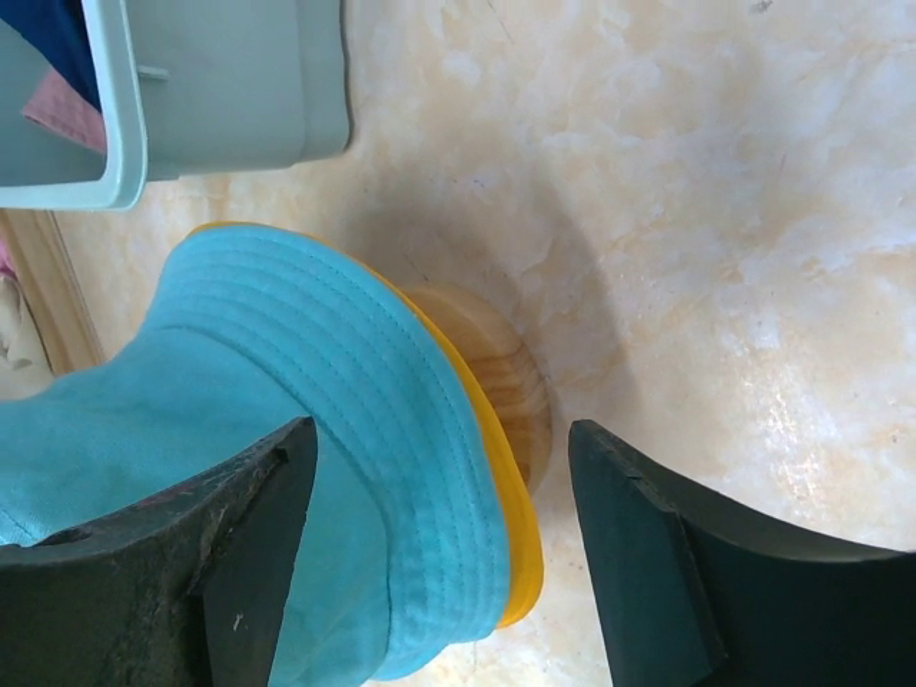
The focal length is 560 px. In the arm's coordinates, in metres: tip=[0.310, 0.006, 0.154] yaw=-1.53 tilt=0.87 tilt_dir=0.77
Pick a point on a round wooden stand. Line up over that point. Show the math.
Round wooden stand: at (491, 347)
Going straight down, the gripper lands at: (638, 331)
Offset right in the image: about -0.069 m
Offset up in the image: about -0.015 m
Image right, in the arm's axes = (cos(yaw), sin(yaw)) = (cos(-1.53), sin(-1.53)) = (0.041, -0.999)
Image up, in the arm's axes = (-sin(yaw), cos(yaw)) = (0.999, 0.041)
Move = offset right * image right + offset up * image up = -0.069 * (0.041, -0.999) + (-0.015) * (0.999, 0.041) = (-0.018, 0.068) m
Target = tip + move = (0.310, 0.006) + (-0.018, 0.068) = (0.292, 0.074) m
Length of the move = sqrt((-0.018)^2 + 0.068^2) = 0.070 m
Lined up already (within 0.02 m)? 0.070 >= 0.02, so no
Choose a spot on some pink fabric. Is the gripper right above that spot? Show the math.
Pink fabric: at (59, 108)
Going straight down, the gripper lands at: (638, 331)
Offset right in the image: about -0.375 m
Offset up in the image: about 0.114 m
Image right, in the arm's axes = (cos(yaw), sin(yaw)) = (cos(-1.53), sin(-1.53)) = (0.041, -0.999)
Image up, in the arm's axes = (-sin(yaw), cos(yaw)) = (0.999, 0.041)
Move = offset right * image right + offset up * image up = -0.375 * (0.041, -0.999) + 0.114 * (0.999, 0.041) = (0.099, 0.379) m
Target = tip + move = (0.310, 0.006) + (0.099, 0.379) = (0.409, 0.385) m
Length of the move = sqrt(0.099^2 + 0.379^2) = 0.392 m
Lined up (within 0.02 m)? 0.392 >= 0.02, so no
